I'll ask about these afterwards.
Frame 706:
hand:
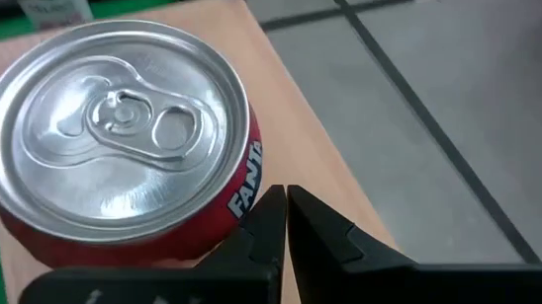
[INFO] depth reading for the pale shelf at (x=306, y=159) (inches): 8
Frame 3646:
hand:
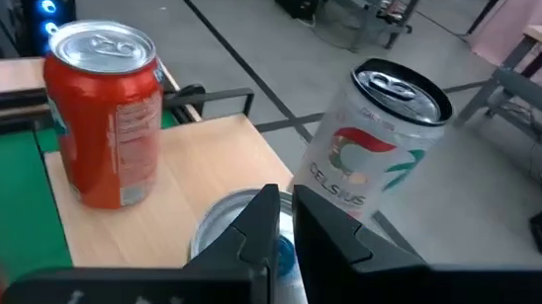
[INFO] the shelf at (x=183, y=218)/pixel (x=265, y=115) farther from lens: pixel (x=265, y=115)
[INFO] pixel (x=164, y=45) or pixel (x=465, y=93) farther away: pixel (x=465, y=93)
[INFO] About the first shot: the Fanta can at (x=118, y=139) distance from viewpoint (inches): 4
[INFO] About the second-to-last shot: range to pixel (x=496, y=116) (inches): 65
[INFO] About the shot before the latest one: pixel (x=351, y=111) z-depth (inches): 60
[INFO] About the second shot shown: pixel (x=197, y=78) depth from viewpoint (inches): 82
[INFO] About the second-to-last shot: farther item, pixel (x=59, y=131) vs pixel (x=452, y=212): pixel (x=452, y=212)
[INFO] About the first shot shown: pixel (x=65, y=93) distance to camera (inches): 4
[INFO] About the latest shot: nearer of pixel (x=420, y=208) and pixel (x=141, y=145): pixel (x=141, y=145)
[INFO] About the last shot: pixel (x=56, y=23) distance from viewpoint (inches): 62
